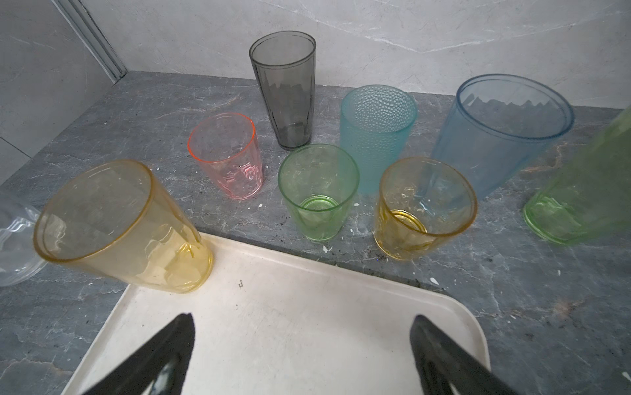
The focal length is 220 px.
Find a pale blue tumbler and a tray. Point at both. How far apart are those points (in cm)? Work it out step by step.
Pale blue tumbler: at (380, 140), depth ≈ 22.3 cm
Tray: at (303, 325), depth ≈ 23.4 cm
Gap across the image ≈ 19.6 cm
Depth gap = 23.4 - 22.3 = 1.1 cm
Straight-line distance = √(gap across the image² + depth gap²) = √(19.6² + 1.1²) = 19.6 cm
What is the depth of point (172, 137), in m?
0.419
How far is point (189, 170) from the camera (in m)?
0.371
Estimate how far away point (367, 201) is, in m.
0.310
